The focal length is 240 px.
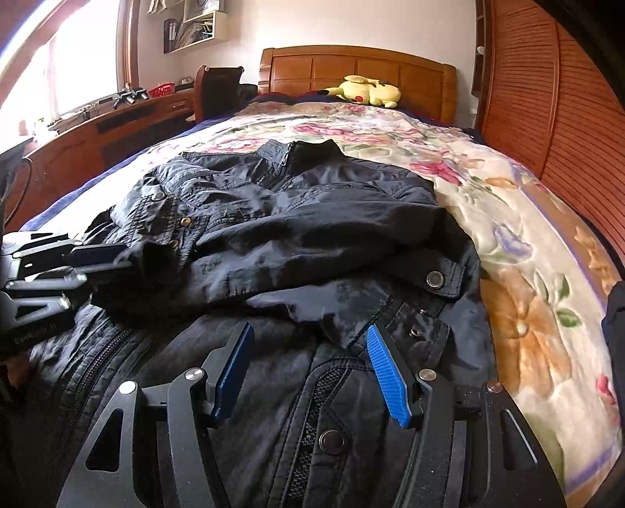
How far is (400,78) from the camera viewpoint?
1.225 m

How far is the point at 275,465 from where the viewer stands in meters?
0.093

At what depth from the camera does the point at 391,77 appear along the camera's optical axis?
123.9cm

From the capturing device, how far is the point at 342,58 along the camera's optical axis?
49.04 inches

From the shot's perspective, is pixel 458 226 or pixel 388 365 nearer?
pixel 388 365

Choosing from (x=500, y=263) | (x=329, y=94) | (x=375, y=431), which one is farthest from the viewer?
(x=329, y=94)

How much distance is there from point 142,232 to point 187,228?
46mm

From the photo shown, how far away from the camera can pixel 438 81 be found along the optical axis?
1.146 m

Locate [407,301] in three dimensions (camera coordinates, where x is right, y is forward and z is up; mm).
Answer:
(72, 169, -27)

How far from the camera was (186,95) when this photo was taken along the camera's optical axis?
1189 mm

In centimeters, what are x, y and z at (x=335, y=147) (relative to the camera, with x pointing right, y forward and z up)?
(4.7, 41.1, 21.5)

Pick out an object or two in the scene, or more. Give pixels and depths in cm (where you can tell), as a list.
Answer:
- yellow plush toy [367,92]: 117.1 cm
- desk [98,125]
- wooden headboard [352,67]: 126.6 cm
- chair [219,90]: 101.0 cm
- slatted wooden wardrobe [547,98]

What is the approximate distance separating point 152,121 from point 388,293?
1.603m

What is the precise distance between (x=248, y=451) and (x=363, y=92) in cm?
159.3

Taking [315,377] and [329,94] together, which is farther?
[329,94]

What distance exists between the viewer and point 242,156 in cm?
40.9

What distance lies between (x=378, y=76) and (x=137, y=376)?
1866 mm

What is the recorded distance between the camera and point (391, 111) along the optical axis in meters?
1.129
